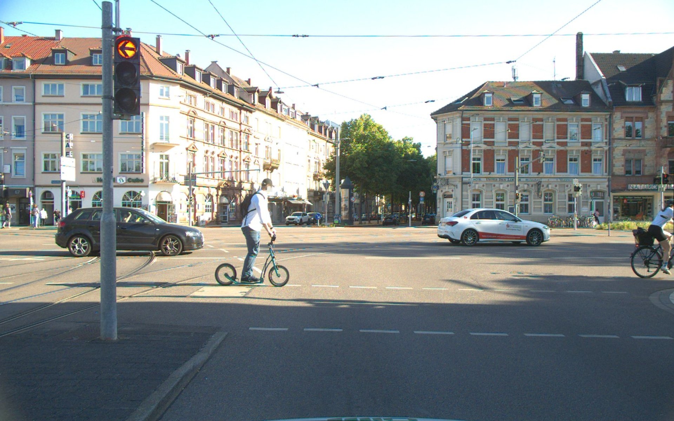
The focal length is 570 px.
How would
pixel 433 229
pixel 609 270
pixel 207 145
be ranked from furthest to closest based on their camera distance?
pixel 207 145 → pixel 433 229 → pixel 609 270

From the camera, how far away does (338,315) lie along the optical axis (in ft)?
25.6

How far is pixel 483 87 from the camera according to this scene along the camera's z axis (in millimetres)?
61873

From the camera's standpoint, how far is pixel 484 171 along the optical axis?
5789cm

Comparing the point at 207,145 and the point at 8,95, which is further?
the point at 207,145

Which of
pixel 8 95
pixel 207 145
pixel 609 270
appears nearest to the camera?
pixel 609 270

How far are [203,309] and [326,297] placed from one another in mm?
2209

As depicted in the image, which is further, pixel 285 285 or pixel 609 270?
pixel 609 270

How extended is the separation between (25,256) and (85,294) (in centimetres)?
857

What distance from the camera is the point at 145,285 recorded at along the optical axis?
10.4m

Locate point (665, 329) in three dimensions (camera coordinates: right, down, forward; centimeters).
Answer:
(424, 154, 744)

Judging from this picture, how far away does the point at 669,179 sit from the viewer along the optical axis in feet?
186

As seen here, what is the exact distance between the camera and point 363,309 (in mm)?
8322

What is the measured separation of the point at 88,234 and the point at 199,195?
47.4 meters

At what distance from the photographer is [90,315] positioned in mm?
7559

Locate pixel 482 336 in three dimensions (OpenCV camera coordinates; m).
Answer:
(1.70, 1.50, 6.88)

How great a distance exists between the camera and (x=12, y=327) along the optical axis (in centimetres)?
664

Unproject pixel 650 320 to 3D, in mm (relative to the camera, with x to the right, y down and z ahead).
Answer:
(4373, 1537, 8058)

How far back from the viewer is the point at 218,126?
67.7m

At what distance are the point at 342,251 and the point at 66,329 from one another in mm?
12343

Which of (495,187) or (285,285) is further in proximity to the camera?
(495,187)

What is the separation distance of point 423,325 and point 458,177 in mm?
51768

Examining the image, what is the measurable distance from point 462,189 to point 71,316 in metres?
52.8
